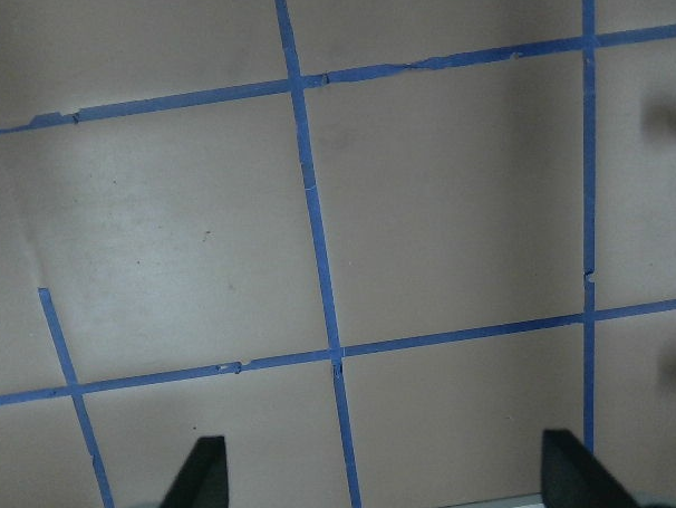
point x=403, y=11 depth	404 millimetres
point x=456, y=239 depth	456 millimetres
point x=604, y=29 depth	411 millimetres
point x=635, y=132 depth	434 millimetres
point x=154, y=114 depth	420 millimetres
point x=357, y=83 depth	418 millimetres
